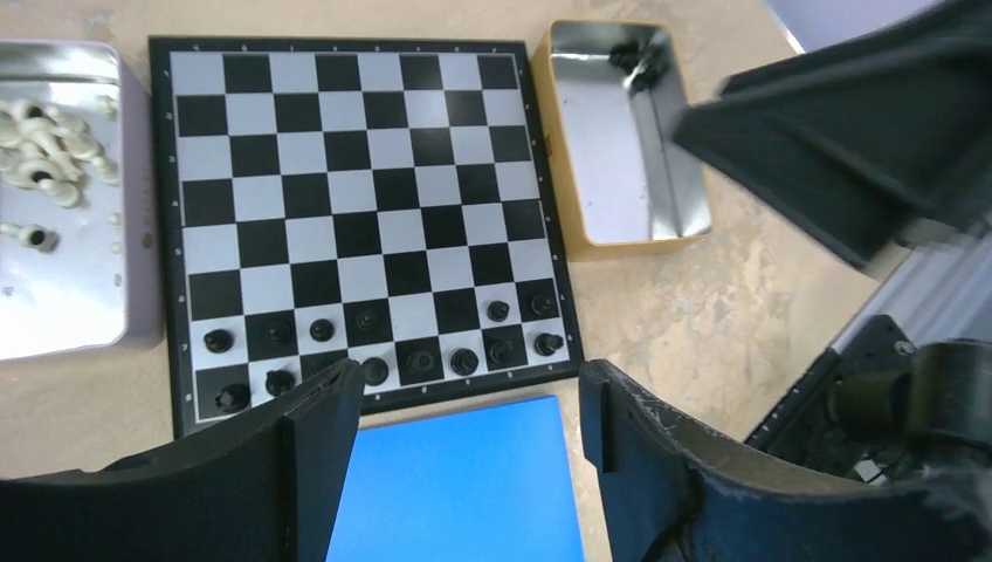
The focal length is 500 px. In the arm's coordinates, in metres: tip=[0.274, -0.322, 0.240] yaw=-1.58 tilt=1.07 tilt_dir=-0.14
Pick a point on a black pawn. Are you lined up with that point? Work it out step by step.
Black pawn: pixel (218, 340)
Spot straight below the gripper: (417, 388)
Error right in the image ≈ -0.128 m
Error up in the image ≈ 0.029 m
Image right, in the arm's axes = (cos(yaw), sin(yaw)) = (cos(-1.58), sin(-1.58)) = (-0.009, -1.000)
Image up, in the arm's axes = (-sin(yaw), cos(yaw)) = (1.000, -0.009)
Move = error right * image right + error up * image up = -0.128 * (-0.009, -1.000) + 0.029 * (1.000, -0.009) = (0.030, 0.128) m
Goal = tip + move = (0.274, -0.322) + (0.030, 0.128) = (0.304, -0.194) m
Length of the move = sqrt(0.030^2 + 0.128^2) = 0.131 m
Lined up (within 0.02 m)? 0.131 >= 0.02, so no
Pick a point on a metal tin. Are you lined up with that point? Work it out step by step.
Metal tin: pixel (81, 297)
Spot straight below the gripper: (417, 388)
Error right in the image ≈ -0.217 m
Error up in the image ≈ 0.055 m
Image right, in the arm's axes = (cos(yaw), sin(yaw)) = (cos(-1.58), sin(-1.58)) = (-0.009, -1.000)
Image up, in the arm's axes = (-sin(yaw), cos(yaw)) = (1.000, -0.009)
Move = error right * image right + error up * image up = -0.217 * (-0.009, -1.000) + 0.055 * (1.000, -0.009) = (0.057, 0.217) m
Goal = tip + move = (0.274, -0.322) + (0.057, 0.217) = (0.331, -0.105) m
Length of the move = sqrt(0.057^2 + 0.217^2) = 0.224 m
Lined up (within 0.02 m)? 0.224 >= 0.02, so no
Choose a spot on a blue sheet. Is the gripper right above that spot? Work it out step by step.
Blue sheet: pixel (456, 494)
Spot straight below the gripper: (417, 388)
Error right in the image ≈ 0.031 m
Error up in the image ≈ -0.072 m
Image right, in the arm's axes = (cos(yaw), sin(yaw)) = (cos(-1.58), sin(-1.58)) = (-0.009, -1.000)
Image up, in the arm's axes = (-sin(yaw), cos(yaw)) = (1.000, -0.009)
Move = error right * image right + error up * image up = 0.031 * (-0.009, -1.000) + (-0.072) * (1.000, -0.009) = (-0.072, -0.030) m
Goal = tip + move = (0.274, -0.322) + (-0.072, -0.030) = (0.202, -0.352) m
Length of the move = sqrt((-0.072)^2 + (-0.030)^2) = 0.078 m
Lined up (within 0.02 m)? 0.078 >= 0.02, so no
